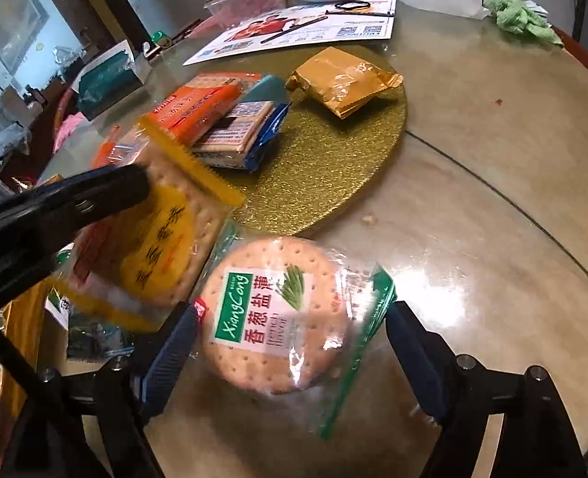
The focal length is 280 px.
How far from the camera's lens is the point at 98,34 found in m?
0.97

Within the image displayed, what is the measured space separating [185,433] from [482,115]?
32.9cm

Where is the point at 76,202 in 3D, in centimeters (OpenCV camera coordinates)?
(-7.8, -1.2, 7.8)

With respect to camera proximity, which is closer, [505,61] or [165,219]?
[165,219]

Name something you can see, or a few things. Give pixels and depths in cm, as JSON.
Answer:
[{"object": "blue pack", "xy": [245, 134], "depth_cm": 17.8}, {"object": "round green-label cracker pack", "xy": [277, 313], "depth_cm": 11.6}]

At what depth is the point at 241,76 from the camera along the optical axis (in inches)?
7.88

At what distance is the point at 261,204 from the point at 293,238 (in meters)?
0.06

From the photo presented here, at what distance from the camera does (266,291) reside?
12.2 centimetres

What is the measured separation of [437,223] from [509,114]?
14.5 cm

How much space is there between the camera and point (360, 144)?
7.27 inches

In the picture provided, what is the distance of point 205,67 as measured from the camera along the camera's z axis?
0.33 m

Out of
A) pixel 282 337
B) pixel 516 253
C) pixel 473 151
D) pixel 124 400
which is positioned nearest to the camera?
pixel 124 400

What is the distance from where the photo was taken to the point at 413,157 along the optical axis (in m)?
0.19

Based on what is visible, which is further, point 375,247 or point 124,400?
point 375,247

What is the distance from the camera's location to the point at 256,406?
0.14 meters

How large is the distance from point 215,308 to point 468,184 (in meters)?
0.17

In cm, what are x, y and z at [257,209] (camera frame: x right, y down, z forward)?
(-2.4, -2.0, 18.4)

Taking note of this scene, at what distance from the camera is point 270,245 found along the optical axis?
13.2 cm
